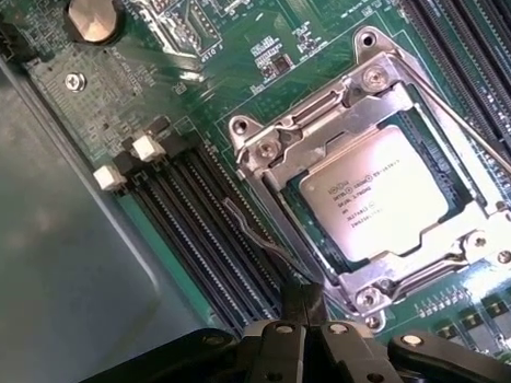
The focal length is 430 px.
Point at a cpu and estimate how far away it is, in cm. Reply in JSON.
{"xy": [384, 194], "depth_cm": 15.4}
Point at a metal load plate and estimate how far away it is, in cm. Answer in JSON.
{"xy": [357, 132], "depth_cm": 15.1}
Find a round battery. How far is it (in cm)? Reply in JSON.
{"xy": [94, 14], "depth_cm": 16.1}
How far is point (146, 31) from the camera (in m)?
0.164
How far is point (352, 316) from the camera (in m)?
0.173
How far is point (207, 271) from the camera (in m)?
0.180
